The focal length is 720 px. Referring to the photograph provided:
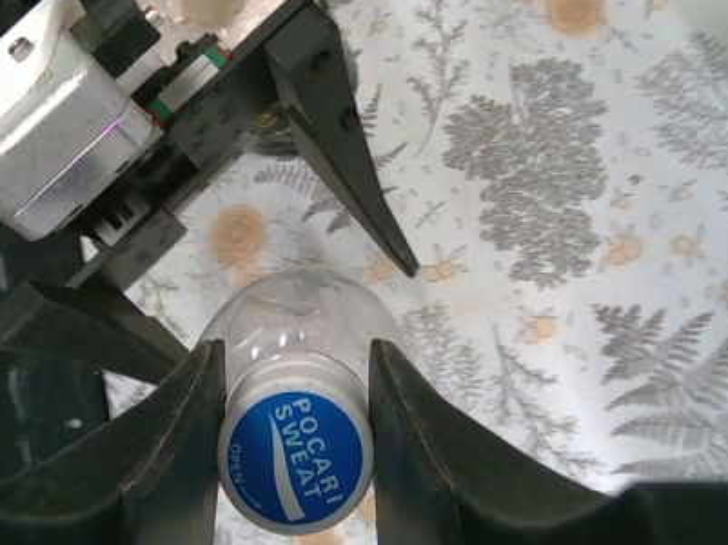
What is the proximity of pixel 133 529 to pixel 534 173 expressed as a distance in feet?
1.194

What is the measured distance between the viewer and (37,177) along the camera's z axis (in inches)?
6.11

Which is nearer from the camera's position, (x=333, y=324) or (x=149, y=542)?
(x=149, y=542)

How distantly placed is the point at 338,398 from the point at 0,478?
0.429 metres

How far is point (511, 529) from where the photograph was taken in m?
0.049

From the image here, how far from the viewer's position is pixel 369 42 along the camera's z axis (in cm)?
44.8

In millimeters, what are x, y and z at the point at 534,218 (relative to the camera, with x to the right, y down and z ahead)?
(92, -29, 396)

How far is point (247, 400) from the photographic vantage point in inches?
4.93

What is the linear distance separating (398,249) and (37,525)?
248mm

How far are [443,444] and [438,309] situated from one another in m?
0.310

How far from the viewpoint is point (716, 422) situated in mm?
351

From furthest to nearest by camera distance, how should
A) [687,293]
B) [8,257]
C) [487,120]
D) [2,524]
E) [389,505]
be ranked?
[8,257], [487,120], [687,293], [389,505], [2,524]

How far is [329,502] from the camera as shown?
128mm

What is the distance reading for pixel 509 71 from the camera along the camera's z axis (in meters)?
0.417

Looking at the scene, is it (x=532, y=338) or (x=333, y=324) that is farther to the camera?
(x=532, y=338)

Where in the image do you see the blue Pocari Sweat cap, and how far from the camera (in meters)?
(296,458), 0.126 meters

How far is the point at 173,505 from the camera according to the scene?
84mm

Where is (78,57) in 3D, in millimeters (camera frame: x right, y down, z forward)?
(-63, -47, 151)
